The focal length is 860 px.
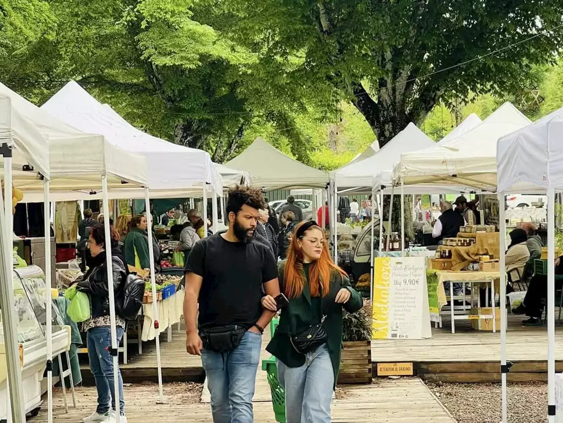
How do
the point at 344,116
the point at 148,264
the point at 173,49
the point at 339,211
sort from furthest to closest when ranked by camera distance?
1. the point at 344,116
2. the point at 339,211
3. the point at 173,49
4. the point at 148,264

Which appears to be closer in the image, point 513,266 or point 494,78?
point 513,266

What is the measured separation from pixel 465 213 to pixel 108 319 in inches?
637

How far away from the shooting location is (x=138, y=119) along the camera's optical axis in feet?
93.0

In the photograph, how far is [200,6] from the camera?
25.5 metres

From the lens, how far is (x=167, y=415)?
8.60 metres

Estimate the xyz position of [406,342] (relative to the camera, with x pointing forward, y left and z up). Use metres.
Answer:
(11.86, -1.72, -1.80)

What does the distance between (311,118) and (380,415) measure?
2746cm

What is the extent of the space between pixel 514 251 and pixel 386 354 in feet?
15.4

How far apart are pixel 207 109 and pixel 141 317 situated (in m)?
17.3

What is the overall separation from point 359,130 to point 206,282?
197ft

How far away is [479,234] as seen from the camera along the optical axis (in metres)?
13.3

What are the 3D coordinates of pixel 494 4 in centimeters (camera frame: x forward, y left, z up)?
(1954, -482, 469)

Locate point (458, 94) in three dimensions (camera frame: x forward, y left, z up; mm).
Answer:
(21385, -4406, 2891)

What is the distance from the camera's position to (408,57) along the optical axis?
66.3ft

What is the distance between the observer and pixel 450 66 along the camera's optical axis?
20.6 meters

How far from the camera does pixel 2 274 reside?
377 centimetres

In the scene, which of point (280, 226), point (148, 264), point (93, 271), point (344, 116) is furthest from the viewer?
point (344, 116)

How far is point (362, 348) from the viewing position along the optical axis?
378 inches

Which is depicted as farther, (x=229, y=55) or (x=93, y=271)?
(x=229, y=55)

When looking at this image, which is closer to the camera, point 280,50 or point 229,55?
point 280,50

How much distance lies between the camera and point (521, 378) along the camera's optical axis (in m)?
10.1

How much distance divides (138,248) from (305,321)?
7.50 m
